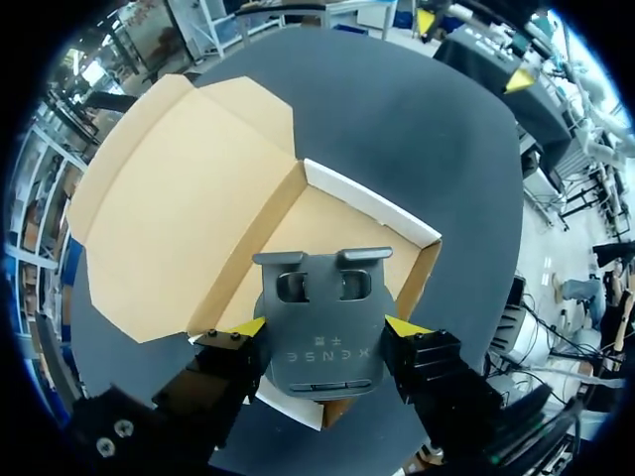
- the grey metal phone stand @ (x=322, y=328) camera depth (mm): 103
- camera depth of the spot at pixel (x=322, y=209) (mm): 214
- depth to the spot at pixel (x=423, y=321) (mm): 187
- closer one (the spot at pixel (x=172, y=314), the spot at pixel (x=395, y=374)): spot at pixel (x=395, y=374)
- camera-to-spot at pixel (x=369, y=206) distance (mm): 195
